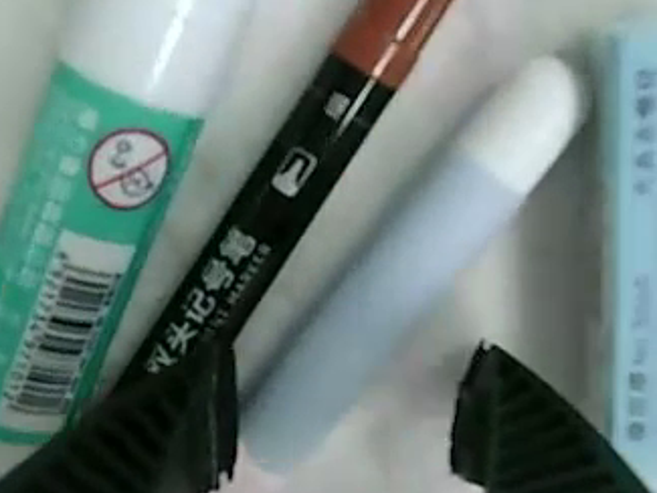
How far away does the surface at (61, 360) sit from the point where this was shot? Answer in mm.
121
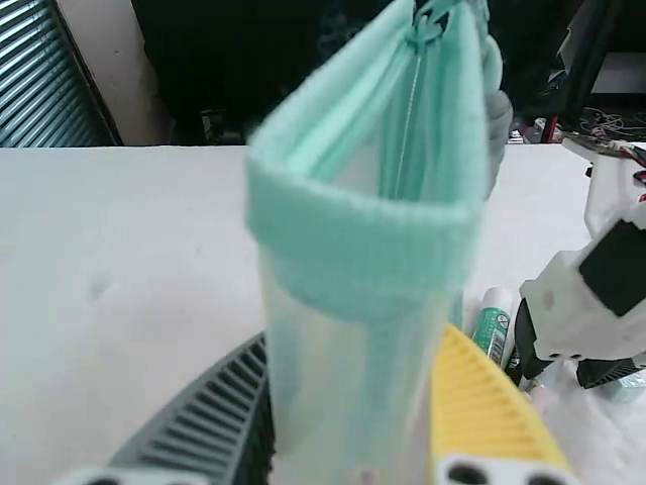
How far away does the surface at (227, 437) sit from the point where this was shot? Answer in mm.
86
